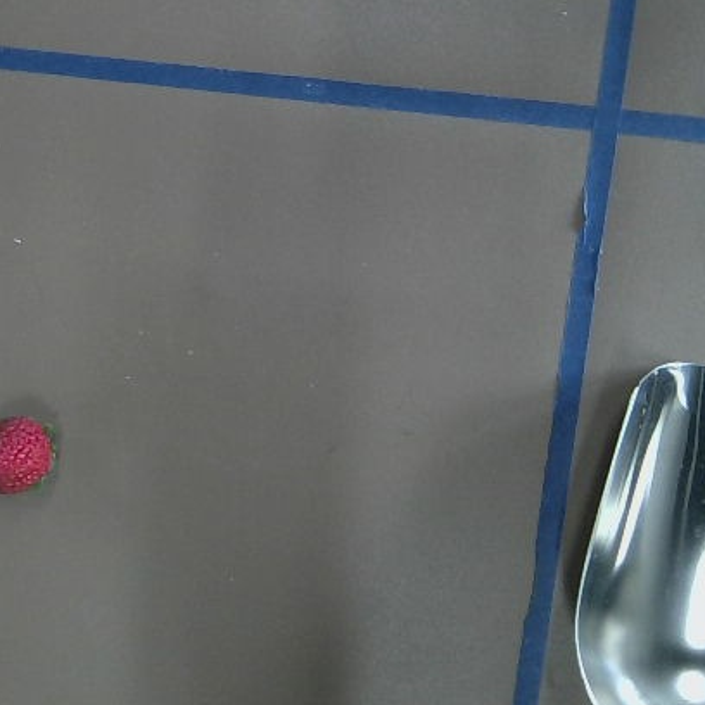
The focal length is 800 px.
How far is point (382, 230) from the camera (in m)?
0.33
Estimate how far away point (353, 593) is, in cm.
33.3
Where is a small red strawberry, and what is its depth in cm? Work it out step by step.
Location: (16, 455)
Opposite edges: (5, 418), (23, 489)
Apparent size = sqrt((23 - 5)^2 + (489 - 418)^2) = 73 px
Actual size: about 3.0 cm
Distance from the camera = focal length * actual size / apparent size = 800 * 3.0 / 73 = 32.9 cm
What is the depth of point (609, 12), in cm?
32.4
